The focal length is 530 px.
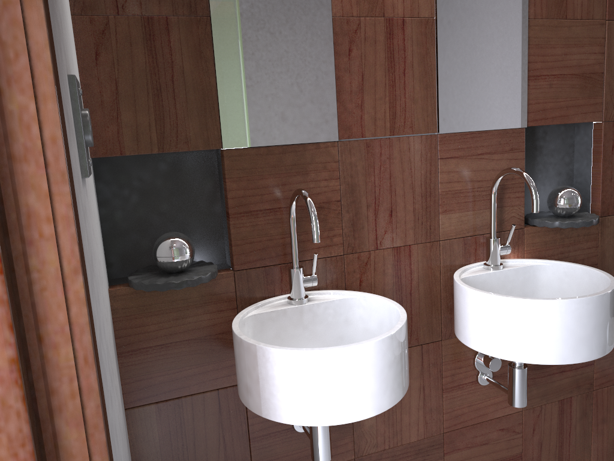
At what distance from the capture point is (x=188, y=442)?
143cm

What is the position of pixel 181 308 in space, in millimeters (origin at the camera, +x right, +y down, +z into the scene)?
(-321, 200, 1367)

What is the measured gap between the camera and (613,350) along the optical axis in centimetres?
192

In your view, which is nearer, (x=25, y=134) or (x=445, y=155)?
(x=25, y=134)

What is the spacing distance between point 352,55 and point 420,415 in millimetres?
1106

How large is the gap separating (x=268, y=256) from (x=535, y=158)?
102 cm

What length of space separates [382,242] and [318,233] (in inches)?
14.7

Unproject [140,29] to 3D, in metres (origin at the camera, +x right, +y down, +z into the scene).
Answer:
(-0.39, -0.47, 1.24)

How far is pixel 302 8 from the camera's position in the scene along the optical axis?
1353 millimetres

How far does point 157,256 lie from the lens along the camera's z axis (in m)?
1.29

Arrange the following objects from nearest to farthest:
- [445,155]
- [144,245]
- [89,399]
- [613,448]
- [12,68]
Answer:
[12,68]
[89,399]
[144,245]
[445,155]
[613,448]

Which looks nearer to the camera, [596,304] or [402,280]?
[596,304]

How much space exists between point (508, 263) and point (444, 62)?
65cm

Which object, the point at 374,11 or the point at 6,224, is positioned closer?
the point at 6,224

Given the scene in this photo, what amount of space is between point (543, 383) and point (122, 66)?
1652mm

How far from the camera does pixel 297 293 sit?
1397 millimetres

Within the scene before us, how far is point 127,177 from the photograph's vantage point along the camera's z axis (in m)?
1.39

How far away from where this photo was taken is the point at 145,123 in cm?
127

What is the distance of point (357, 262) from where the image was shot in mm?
1518

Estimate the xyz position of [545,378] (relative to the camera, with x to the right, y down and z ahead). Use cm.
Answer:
(82, 51, 183)

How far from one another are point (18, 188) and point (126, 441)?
84 cm

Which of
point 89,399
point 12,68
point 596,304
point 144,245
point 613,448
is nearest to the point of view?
point 12,68

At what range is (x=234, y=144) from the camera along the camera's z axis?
135 cm
